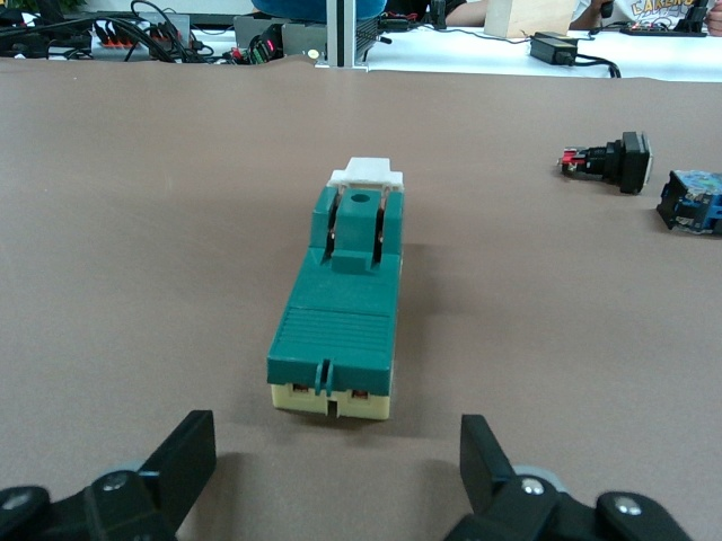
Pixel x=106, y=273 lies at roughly 23 cm from the camera.
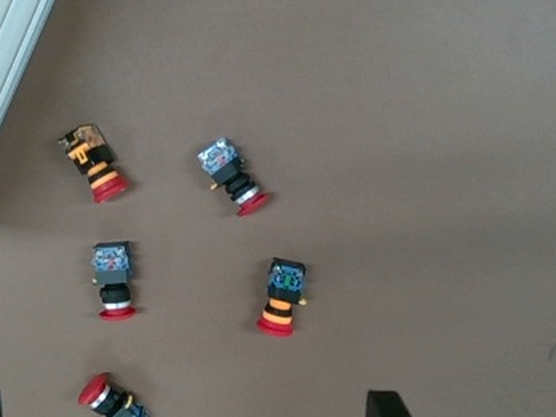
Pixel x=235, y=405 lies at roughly 68 cm from the camera.
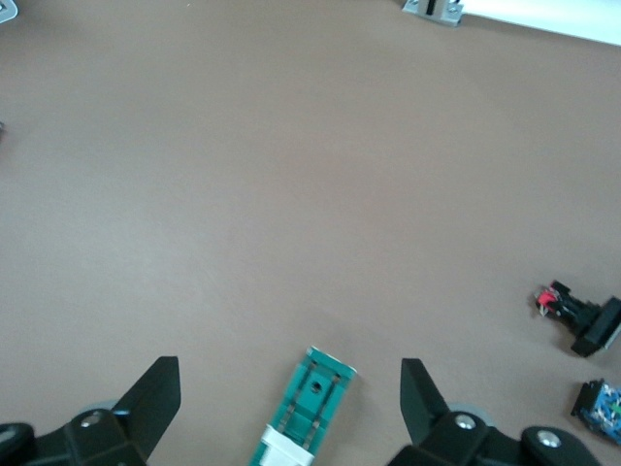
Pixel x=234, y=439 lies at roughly 32 cm from the camera.
